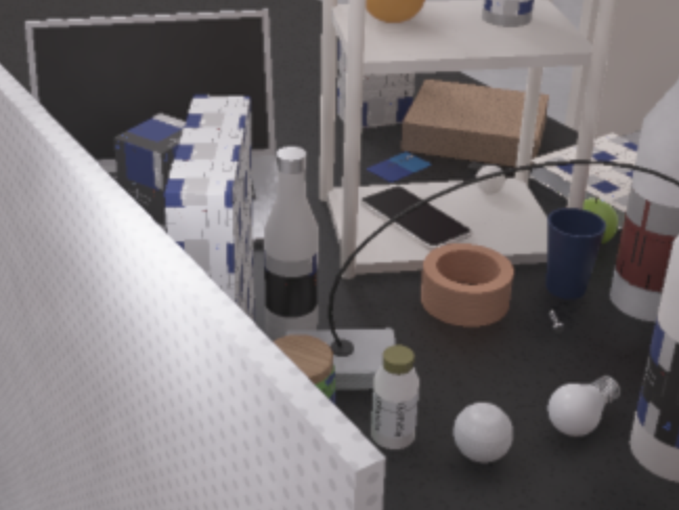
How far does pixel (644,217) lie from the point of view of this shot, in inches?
46.5 inches.
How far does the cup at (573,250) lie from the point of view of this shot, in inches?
48.3 inches.
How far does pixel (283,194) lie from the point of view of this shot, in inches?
42.9 inches.
